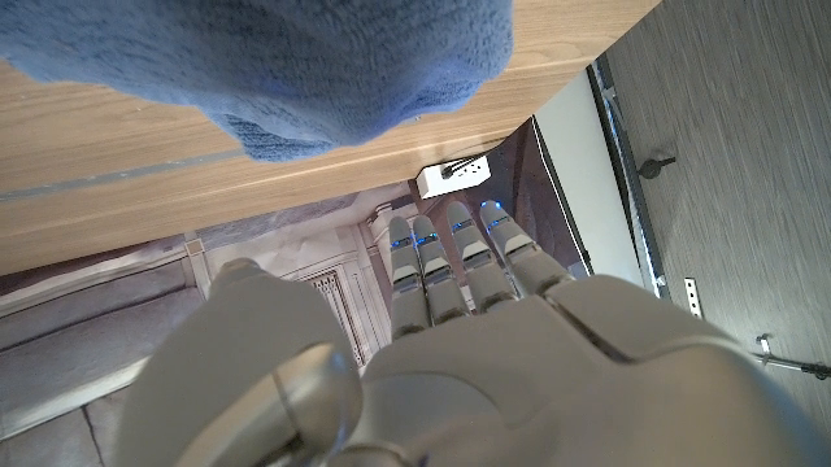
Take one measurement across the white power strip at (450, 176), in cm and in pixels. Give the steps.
Physical size: about 15.5 cm
Edge pixels: (417, 185), (489, 167)
Size in pixels = sqrt((489 - 417)^2 + (185 - 167)^2) = 74 px
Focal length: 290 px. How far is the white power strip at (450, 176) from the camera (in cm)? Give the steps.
Distance from the camera = focal length * physical size / size in pixels = 290 * 15.5 / 74 = 60.7 cm
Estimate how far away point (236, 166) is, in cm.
34.0
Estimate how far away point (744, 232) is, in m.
1.20
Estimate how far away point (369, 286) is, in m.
0.60
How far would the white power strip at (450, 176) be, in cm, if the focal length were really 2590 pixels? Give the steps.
Distance from the camera = focal length * physical size / size in pixels = 2590 * 15.5 / 74 = 542.5 cm
